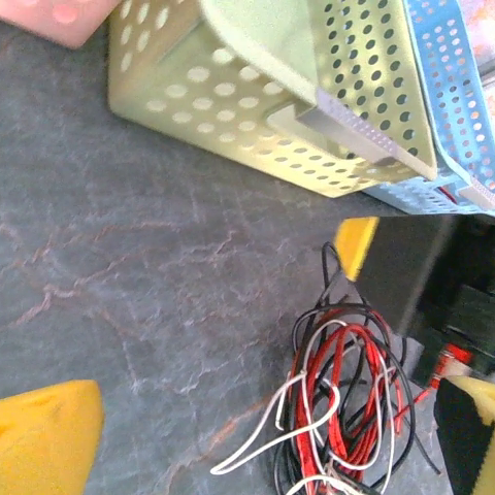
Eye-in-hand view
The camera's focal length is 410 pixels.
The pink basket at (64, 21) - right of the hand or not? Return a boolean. false
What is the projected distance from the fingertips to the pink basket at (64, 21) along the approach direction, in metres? Looks like 0.125 m.
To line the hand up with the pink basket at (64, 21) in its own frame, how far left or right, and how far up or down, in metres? It's 0.087 m to the left and 0.085 m up in the gripper's frame.
